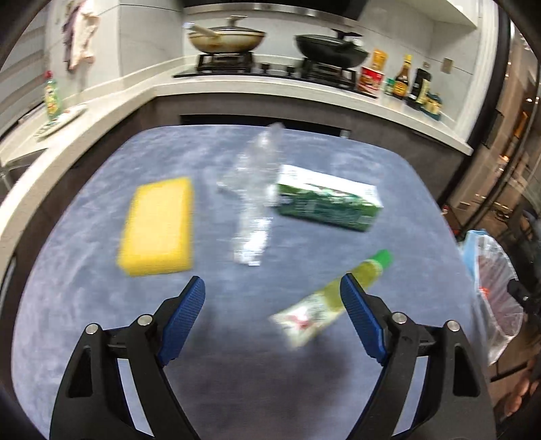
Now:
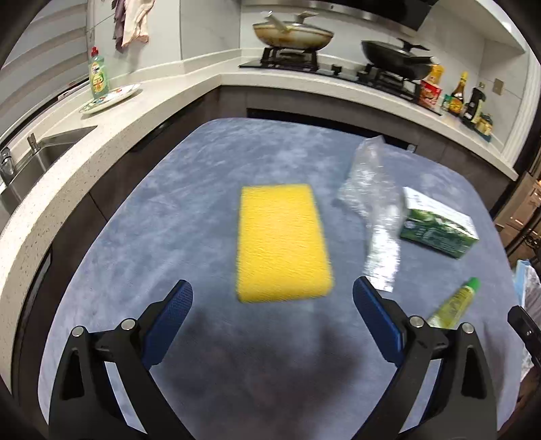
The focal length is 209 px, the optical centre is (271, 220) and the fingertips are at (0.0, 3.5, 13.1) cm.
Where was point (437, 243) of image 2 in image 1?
[327, 216]
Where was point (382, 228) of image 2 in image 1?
[252, 206]
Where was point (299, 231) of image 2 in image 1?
[167, 215]
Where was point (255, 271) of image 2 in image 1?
[132, 251]
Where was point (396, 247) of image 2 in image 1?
[265, 222]
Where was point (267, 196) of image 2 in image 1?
[153, 191]
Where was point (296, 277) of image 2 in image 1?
[159, 254]
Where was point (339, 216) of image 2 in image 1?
[221, 201]
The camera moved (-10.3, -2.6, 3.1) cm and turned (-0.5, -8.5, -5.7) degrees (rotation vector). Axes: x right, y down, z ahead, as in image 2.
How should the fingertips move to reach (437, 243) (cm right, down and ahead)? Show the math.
Match in image 1: (327, 216)
Lens distortion: too large to triangulate
Depth by eye ≈ 19.3 cm
Right of the camera ≈ 20.2 cm
Down from the camera ≈ 2.8 cm
Offset = (right, down, depth) - fingertips = (20.2, 2.8, 19.3) - (0.0, 3.5, 13.1) = (20.2, -0.7, 6.2) cm
Would closing now pinch that exact spot? no
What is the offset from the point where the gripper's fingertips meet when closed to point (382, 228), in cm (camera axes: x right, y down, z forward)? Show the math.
Match in image 1: (252, 206)
Lens distortion: too large to triangulate
Depth by eye ≈ 19.9 cm
Right of the camera ≈ 11.9 cm
Down from the camera ≈ 0.9 cm
Offset = (right, down, depth) - fingertips = (11.9, 0.9, 19.9) - (0.0, 3.5, 13.1) = (11.9, -2.6, 6.8) cm
Would closing now pinch that exact spot? no
